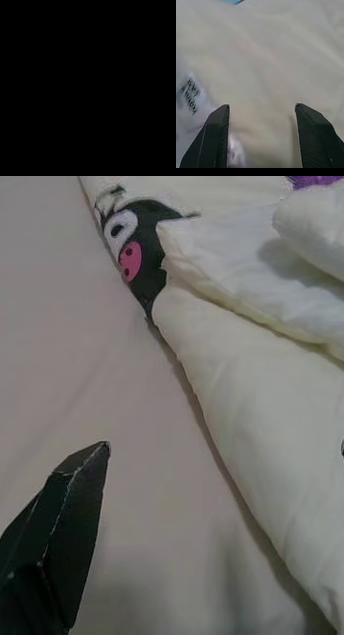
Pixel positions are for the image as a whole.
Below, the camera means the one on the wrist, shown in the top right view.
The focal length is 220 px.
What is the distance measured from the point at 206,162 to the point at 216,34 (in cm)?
10.1

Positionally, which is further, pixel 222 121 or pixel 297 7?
pixel 297 7

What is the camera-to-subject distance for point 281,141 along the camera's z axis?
122 mm

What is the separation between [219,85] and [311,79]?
2.32 inches

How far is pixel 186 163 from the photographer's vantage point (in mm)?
72

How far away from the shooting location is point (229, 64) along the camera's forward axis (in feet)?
0.452

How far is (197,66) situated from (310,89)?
0.239 feet

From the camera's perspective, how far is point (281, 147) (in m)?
0.120

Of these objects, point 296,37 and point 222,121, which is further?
point 296,37

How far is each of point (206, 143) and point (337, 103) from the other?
98 mm

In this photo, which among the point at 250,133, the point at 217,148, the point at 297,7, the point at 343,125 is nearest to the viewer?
the point at 217,148

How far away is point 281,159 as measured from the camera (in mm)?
119

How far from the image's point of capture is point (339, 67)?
0.514 feet

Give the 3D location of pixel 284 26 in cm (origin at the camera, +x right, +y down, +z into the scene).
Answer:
(1.8, -4.2, 16.4)

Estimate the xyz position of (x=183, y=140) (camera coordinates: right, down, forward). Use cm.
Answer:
(-4.4, 3.2, 12.3)

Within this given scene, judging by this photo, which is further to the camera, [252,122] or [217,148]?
[252,122]

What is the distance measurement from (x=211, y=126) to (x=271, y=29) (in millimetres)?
96

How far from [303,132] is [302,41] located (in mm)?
75

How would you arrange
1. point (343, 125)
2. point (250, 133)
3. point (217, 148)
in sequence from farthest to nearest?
point (343, 125), point (250, 133), point (217, 148)

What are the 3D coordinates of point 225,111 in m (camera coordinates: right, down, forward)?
(-0.017, 0.014, 0.108)

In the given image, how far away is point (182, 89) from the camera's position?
134 millimetres

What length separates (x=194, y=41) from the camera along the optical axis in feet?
0.486

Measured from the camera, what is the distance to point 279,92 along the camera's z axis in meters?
0.135
